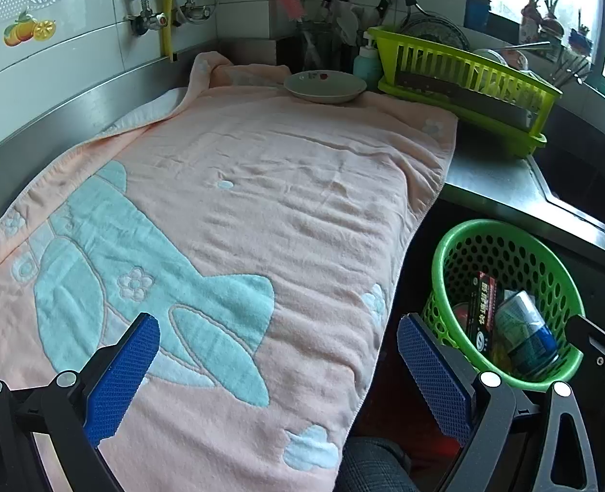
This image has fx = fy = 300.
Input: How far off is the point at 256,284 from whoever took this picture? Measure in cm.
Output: I'd estimate 26.2 centimeters.
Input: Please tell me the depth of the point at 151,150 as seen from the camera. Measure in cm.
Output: It's about 42.3 centimeters away.
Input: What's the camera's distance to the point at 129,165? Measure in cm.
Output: About 39.2 centimeters.
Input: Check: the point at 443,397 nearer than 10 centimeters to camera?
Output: yes
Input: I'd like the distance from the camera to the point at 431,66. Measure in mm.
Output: I'd say 458 millimeters.
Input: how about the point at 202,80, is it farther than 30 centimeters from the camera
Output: yes
